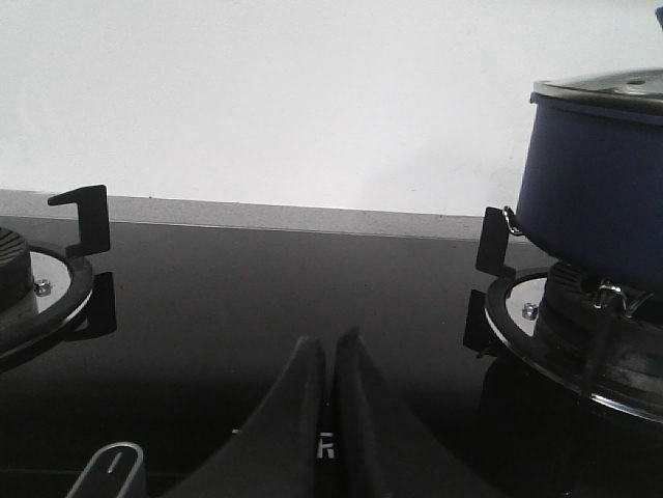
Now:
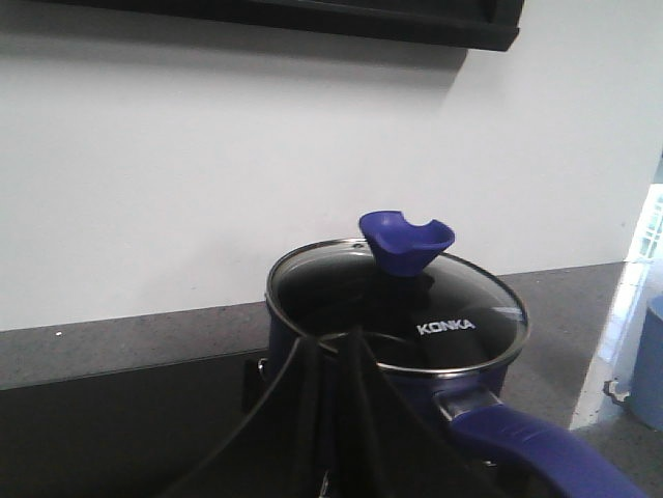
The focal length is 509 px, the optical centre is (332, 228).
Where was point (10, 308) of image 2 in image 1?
[256, 183]
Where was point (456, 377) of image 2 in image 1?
out of view
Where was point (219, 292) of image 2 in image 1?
[437, 198]
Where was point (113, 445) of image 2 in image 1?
[343, 279]
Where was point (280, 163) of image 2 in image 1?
[519, 60]
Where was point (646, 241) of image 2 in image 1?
out of view
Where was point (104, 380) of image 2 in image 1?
[332, 241]
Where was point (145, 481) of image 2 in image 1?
[375, 306]
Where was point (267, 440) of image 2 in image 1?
on the gripper
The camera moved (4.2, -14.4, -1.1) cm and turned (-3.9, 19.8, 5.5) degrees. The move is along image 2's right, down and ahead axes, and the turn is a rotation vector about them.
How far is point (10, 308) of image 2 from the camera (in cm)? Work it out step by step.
Same point in image 1: (256, 183)
Lens distortion: small
Without the rotation = (256, 183) rotated by (3.9, -19.8, -5.5) degrees = (50, 157)
Shift in y = 157 - 308 = -151 px
Pixels from centre = 157 - 228 = -71 px
Depth = (focal length * move down - pixels from centre * move ahead) / shift = (509 * (-14.4) - (-71) * (-1.1)) / (-151) = (-7329.6 - 78.1) / (-151) = -7407.7 / (-151) = 49.1 cm
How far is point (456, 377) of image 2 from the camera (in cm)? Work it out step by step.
Same point in image 1: out of view, so can't triangulate
Depth by eye: about 26.1 cm
